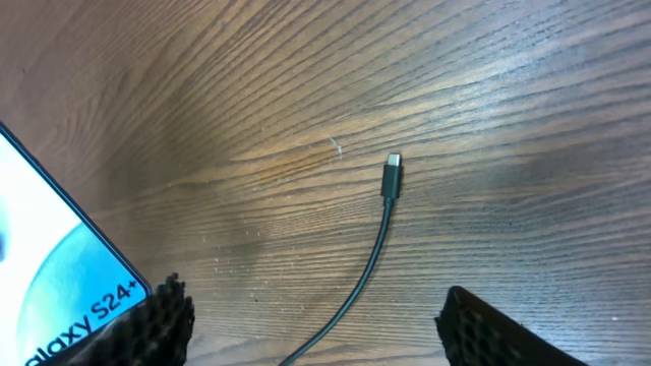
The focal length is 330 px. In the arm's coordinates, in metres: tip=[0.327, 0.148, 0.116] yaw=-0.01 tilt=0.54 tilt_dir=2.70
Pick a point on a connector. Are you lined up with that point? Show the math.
Connector: pixel (392, 177)
Where the gripper would land: (422, 202)
Offset right in the picture ≈ -0.017 m
Offset up in the picture ≈ 0.015 m
Picture right, in the arm's axes = (cos(yaw), sin(yaw)) = (cos(-0.01), sin(-0.01)) = (1.000, -0.010)
Picture up, in the arm's axes = (-sin(yaw), cos(yaw)) = (0.010, 1.000)
Move = offset right × picture right + offset up × picture up = -0.017 × (1.000, -0.010) + 0.015 × (0.010, 1.000) = (-0.017, 0.015) m
Target = tip + move = (0.327, 0.148) + (-0.017, 0.015) = (0.310, 0.163) m
Distance to move = √((-0.017)² + 0.015²) = 0.023 m
Lined up (within 0.02 m)? 0.023 ≥ 0.02, so no
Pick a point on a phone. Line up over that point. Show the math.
Phone: pixel (73, 285)
Where the gripper would land: (422, 202)
Offset right in the picture ≈ -0.150 m
Offset up in the picture ≈ -0.036 m
Picture right, in the arm's axes = (cos(yaw), sin(yaw)) = (cos(-0.01), sin(-0.01)) = (1.000, -0.010)
Picture up, in the arm's axes = (-sin(yaw), cos(yaw)) = (0.010, 1.000)
Move = offset right × picture right + offset up × picture up = -0.150 × (1.000, -0.010) + (-0.036) × (0.010, 1.000) = (-0.150, -0.034) m
Target = tip + move = (0.327, 0.148) + (-0.150, -0.034) = (0.177, 0.114) m
Distance to move = √((-0.150)² + (-0.034)²) = 0.154 m
Lined up before moving (within 0.02 m)? 0.154 ≥ 0.02, so no
